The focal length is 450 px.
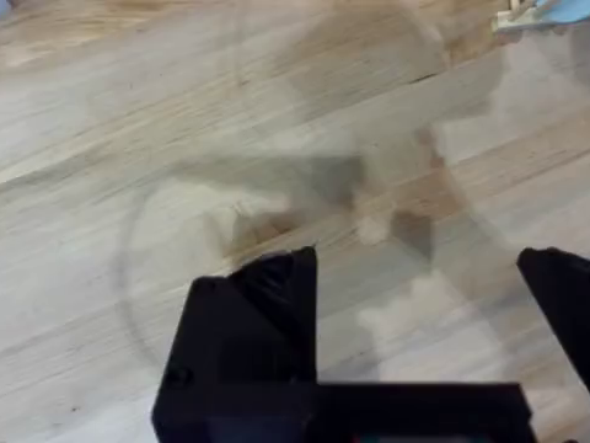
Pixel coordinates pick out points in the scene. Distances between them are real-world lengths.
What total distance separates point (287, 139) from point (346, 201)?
0.270 feet

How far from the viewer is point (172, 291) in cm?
42.6

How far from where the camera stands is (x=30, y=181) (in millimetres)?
415

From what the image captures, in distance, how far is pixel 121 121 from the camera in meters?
0.42

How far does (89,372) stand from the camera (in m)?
0.42

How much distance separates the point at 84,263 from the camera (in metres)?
0.42

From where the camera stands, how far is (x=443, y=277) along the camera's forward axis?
44.5cm

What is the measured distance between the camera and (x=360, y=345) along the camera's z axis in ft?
1.44

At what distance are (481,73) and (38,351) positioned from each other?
49.9 centimetres

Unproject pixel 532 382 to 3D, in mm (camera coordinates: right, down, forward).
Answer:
(249, 168, 455)

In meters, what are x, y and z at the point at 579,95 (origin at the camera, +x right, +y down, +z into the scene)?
(0.296, -0.131, 0.453)

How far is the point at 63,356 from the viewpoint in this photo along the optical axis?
16.53 inches

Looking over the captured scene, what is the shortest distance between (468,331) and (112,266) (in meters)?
0.35

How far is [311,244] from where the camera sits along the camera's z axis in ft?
1.43

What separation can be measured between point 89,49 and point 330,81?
22.2 centimetres

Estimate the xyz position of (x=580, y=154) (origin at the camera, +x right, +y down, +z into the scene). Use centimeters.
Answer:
(29.9, -7.0, 45.4)

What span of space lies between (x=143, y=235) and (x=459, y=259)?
30.9cm

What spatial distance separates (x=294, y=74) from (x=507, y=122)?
22.1 cm
